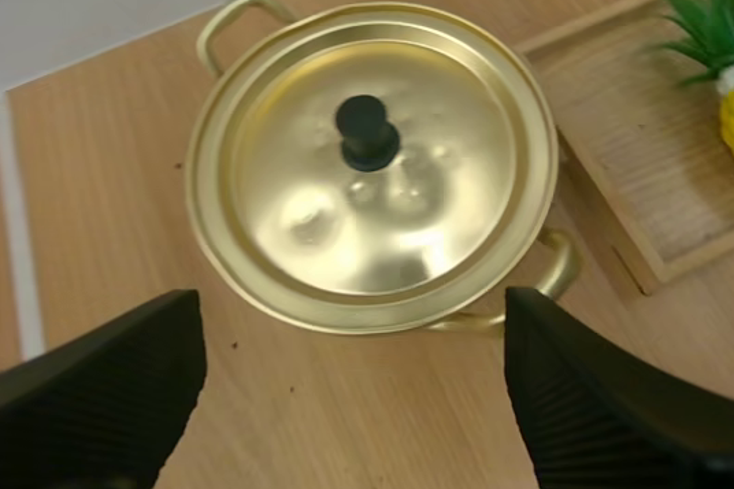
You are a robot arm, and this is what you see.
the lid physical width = 17 centimeters.
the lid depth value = 24 centimeters.
